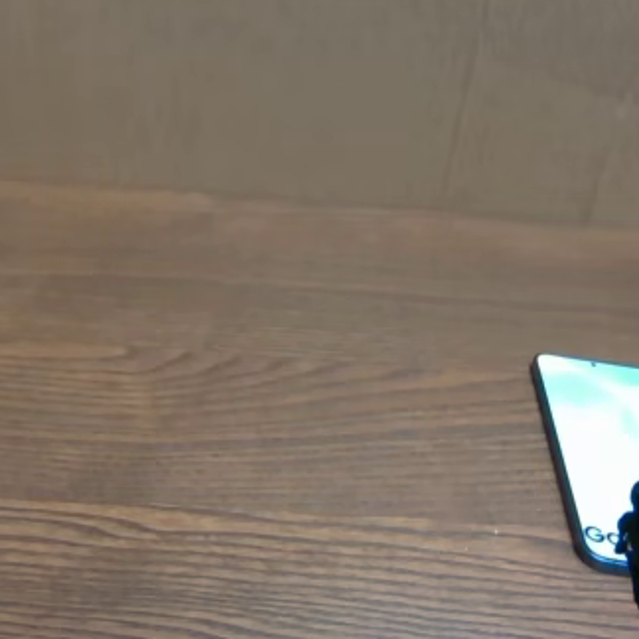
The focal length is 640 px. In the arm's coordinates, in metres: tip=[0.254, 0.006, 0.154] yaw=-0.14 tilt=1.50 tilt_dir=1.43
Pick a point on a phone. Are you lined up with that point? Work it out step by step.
Phone: at (608, 415)
Where the gripper would land if lowered straight down: below the image
Error right in the image ~ 0.202 m
Error up in the image ~ 0.215 m
Image right, in the arm's axes = (cos(yaw), sin(yaw)) = (cos(-0.14), sin(-0.14)) = (0.990, -0.140)
Image up, in the arm's axes = (-sin(yaw), cos(yaw)) = (0.140, 0.990)
Move = error right * image right + error up * image up = 0.202 * (0.990, -0.140) + 0.215 * (0.140, 0.990) = (0.230, 0.185) m
Goal = tip + move = (0.254, 0.006) + (0.230, 0.185) = (0.484, 0.191) m
Distance to move = sqrt(0.230**2 + 0.185**2) = 0.295 m
Lined up (within 0.02 m)? 0.295 >= 0.02, so no
